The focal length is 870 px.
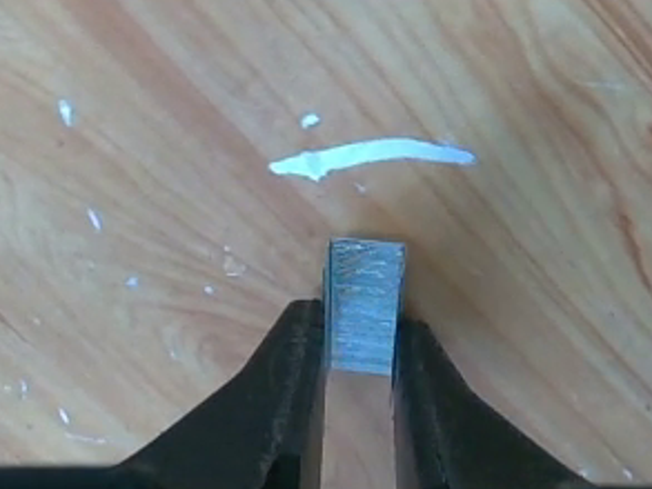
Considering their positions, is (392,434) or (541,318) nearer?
(541,318)

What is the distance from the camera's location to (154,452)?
8.7 centimetres

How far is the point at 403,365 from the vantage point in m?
0.121

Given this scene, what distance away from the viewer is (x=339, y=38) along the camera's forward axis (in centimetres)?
13.0

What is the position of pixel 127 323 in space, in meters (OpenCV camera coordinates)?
(-0.039, 0.015, 0.174)

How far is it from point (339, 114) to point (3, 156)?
0.068 m

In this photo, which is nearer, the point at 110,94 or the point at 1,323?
the point at 110,94

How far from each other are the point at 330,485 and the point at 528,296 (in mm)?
63

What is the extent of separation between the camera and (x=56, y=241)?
0.170 metres

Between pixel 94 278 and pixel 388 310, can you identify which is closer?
pixel 388 310

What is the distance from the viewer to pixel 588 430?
150 millimetres

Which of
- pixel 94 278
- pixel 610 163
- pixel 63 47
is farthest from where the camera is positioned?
pixel 94 278

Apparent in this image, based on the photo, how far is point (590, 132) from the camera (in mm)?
124

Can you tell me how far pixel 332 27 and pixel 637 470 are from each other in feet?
0.302

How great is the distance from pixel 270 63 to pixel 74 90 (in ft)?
0.124

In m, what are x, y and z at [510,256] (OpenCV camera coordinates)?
(0.030, 0.002, 0.138)

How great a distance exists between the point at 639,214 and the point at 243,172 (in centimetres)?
6.4

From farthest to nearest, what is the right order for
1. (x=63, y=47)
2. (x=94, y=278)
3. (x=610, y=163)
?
(x=94, y=278) > (x=63, y=47) > (x=610, y=163)

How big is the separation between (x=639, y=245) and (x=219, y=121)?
7.0 centimetres

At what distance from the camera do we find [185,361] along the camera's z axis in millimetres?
174

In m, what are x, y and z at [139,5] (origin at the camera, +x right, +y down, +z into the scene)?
(-0.030, -0.038, 0.139)

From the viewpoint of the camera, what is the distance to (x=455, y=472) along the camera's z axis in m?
0.081

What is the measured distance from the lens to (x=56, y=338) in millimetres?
183
